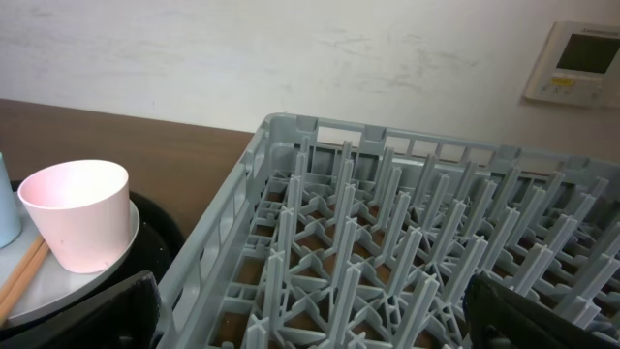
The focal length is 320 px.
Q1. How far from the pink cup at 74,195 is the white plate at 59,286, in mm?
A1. approx. 80 millimetres

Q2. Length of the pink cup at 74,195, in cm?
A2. approx. 10.0 centimetres

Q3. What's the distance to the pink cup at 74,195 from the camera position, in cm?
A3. approx. 28.7 centimetres

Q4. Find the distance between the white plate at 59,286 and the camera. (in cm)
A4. approx. 27.3 centimetres

